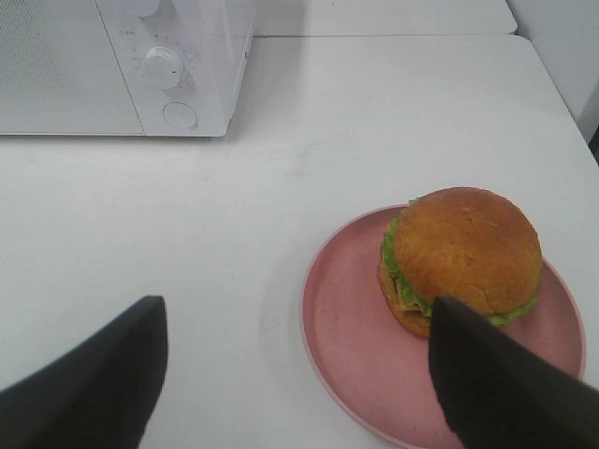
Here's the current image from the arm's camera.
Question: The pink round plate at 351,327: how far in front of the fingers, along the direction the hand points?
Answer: 21.1 cm along the approach axis.

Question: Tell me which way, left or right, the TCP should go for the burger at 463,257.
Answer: I'd say right.

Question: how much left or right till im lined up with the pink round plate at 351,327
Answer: 4.6 cm to the right, roughly.

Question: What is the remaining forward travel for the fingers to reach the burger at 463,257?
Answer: Approximately 16.9 cm.

